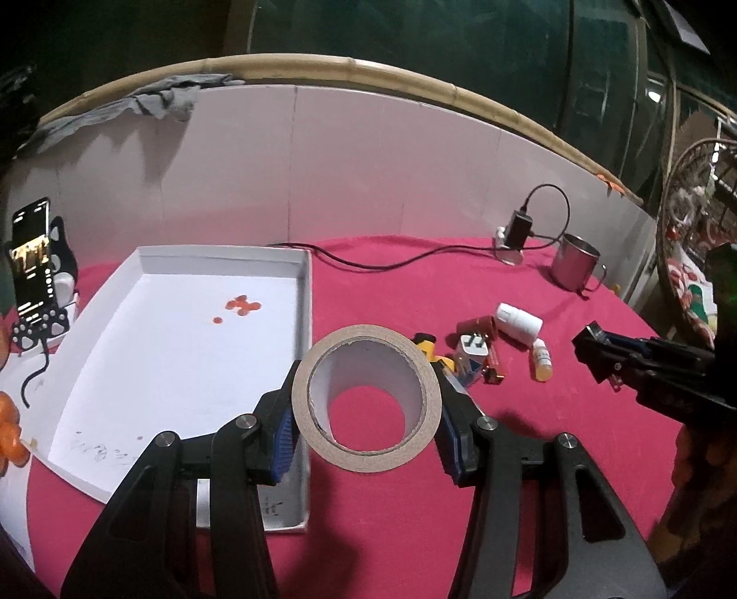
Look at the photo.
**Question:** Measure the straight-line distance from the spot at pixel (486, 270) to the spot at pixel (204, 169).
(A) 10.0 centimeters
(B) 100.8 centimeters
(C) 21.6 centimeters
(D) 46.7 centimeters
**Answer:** D

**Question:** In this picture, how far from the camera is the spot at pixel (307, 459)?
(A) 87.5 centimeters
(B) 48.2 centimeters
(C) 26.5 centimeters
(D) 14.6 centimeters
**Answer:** D

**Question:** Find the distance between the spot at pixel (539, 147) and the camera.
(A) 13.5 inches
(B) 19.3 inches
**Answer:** B

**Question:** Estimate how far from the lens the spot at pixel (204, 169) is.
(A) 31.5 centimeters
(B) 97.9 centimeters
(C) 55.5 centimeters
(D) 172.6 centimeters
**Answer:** A

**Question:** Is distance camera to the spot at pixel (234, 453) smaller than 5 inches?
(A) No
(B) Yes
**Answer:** B

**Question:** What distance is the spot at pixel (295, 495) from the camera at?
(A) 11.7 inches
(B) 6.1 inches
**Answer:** B

